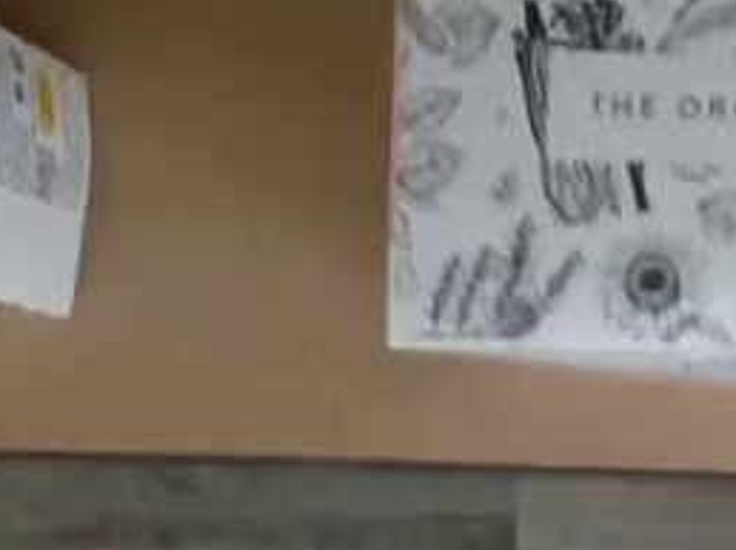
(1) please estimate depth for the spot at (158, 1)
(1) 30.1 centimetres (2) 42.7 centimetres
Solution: 2
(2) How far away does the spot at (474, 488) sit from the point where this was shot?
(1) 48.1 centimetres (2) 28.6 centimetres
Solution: 1
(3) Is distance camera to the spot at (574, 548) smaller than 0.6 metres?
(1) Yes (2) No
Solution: 1
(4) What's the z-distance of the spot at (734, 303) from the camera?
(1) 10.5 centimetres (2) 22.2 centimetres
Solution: 2
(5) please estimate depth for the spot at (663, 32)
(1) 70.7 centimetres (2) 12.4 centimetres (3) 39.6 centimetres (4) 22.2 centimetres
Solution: 4
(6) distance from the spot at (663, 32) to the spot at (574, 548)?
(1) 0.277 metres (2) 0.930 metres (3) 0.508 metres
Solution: 1
